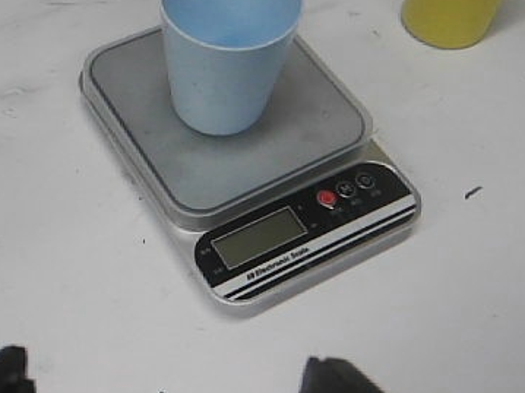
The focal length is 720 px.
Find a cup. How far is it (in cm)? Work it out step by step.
Position in the image: (230, 0)
Endpoints: (164, 42), (290, 42)
Apparent size = 290 − 164 = 126 px
Real size ≈ 6.5 cm
Depth = focal length × real size / apparent size = 720 × 6.5 / 126 = 37.1 cm
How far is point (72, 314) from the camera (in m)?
0.41
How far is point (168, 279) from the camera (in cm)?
42.0
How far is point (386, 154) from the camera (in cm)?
47.6
